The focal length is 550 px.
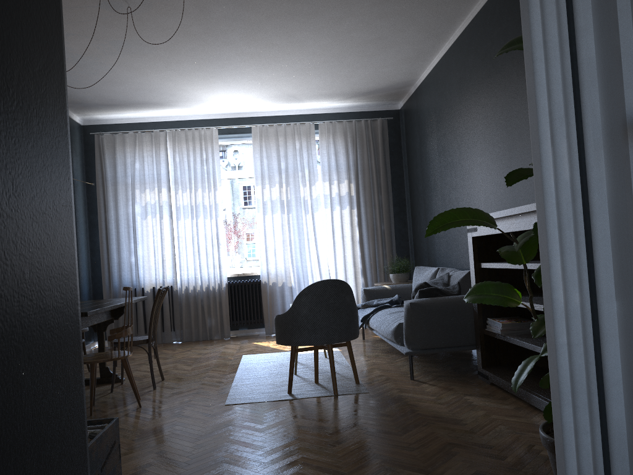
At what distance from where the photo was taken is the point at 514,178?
206 cm

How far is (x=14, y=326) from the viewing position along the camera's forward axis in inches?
53.7

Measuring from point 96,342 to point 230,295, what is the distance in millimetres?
1859

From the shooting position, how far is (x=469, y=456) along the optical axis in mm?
2528

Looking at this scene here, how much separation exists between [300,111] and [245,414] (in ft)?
16.2

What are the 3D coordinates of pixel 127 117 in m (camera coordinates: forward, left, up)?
(7.24, 2.50, 1.70)

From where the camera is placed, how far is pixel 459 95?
206 inches

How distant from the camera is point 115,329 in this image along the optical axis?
4.14m

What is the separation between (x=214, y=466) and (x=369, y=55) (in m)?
4.37

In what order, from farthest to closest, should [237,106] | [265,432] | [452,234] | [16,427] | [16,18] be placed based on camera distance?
[237,106] → [452,234] → [265,432] → [16,18] → [16,427]

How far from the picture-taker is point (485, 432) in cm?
284

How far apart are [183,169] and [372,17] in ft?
11.3

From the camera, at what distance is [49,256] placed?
1.60 metres

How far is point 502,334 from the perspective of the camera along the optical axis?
11.8ft

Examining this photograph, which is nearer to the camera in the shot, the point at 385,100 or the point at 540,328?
the point at 540,328

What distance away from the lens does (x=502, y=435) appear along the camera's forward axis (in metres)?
2.78

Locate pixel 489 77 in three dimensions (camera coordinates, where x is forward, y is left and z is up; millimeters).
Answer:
(4491, -1421, 1386)

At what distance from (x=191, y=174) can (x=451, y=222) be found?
18.4 ft

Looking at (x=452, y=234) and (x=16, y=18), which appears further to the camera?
(x=452, y=234)

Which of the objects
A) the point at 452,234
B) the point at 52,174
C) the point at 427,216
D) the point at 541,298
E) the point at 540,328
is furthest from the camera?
the point at 427,216

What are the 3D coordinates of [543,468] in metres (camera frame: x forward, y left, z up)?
(2.33, -0.97, -0.94)

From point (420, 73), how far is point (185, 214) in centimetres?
340

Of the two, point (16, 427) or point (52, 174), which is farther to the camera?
point (52, 174)
